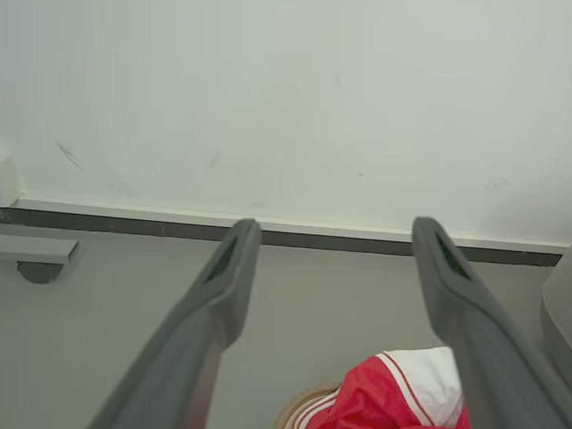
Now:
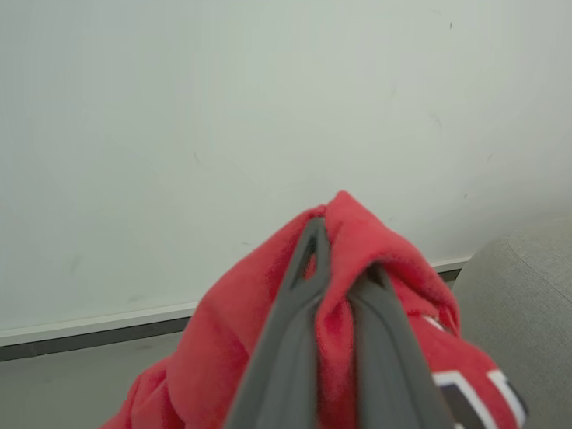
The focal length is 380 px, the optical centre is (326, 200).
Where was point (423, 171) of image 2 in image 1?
[551, 135]
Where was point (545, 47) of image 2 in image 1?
out of view
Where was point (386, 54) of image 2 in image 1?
[540, 0]
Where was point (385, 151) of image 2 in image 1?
[515, 105]
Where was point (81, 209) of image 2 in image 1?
[231, 108]
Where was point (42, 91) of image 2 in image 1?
out of view
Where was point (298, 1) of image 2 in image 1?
out of view
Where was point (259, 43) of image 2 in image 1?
out of view
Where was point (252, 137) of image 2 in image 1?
[390, 66]
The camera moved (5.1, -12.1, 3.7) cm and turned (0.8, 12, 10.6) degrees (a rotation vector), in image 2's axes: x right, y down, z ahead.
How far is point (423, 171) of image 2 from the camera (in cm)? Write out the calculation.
Same point in image 1: (551, 135)
Lens distortion: small
With the camera's turn undone = (551, 135) rotated by (-0.8, -12, -10.6) degrees = (441, 116)
Disparity in y = 116 - 171 = -55 px
Pixels from centre = 116 - 200 = -84 px
Depth = (focal length * move down - pixels from centre * move ahead) / disparity = (380 * (-12.1) - (-84) * 3.7) / (-55) = (-4598 - (-310.8)) / (-55) = -4287.2 / (-55) = 77.9 cm
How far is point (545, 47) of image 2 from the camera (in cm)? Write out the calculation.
Same point in image 1: out of view, so can't triangulate
Depth ~ 71.7 cm
